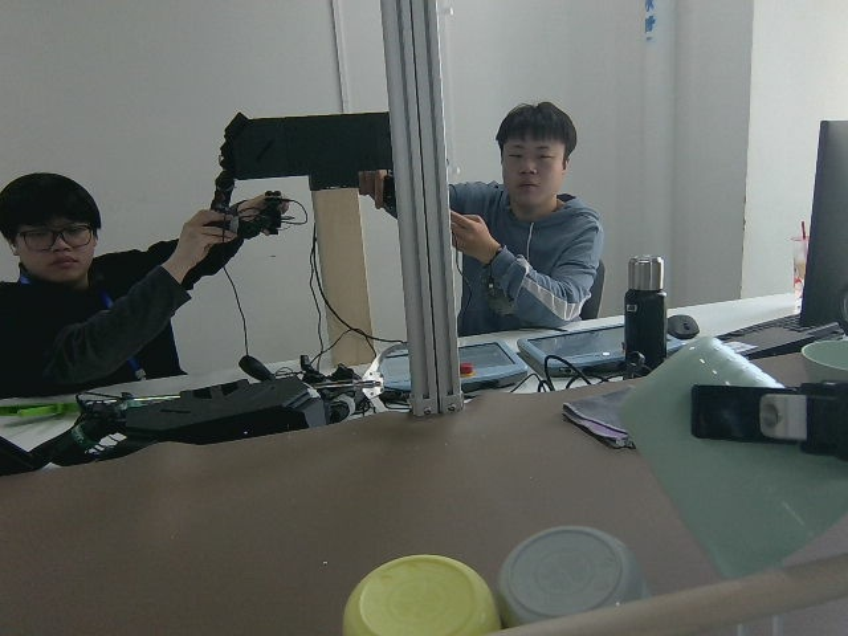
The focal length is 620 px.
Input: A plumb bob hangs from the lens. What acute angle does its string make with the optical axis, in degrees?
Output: 75
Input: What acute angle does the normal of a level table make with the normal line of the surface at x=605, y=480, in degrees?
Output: 0
